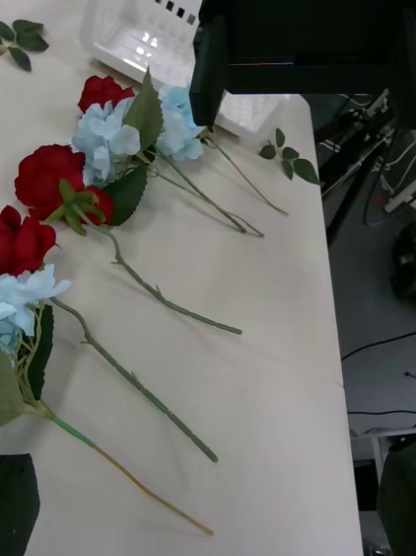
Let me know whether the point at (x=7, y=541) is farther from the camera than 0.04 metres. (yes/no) Yes
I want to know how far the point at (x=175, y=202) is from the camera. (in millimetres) 563 millimetres
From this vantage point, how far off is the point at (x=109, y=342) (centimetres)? 39.2 centimetres
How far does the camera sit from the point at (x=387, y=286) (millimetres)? 2258 millimetres
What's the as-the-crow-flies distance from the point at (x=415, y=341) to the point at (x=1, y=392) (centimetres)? 223.7 centimetres
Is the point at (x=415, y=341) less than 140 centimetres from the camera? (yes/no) No
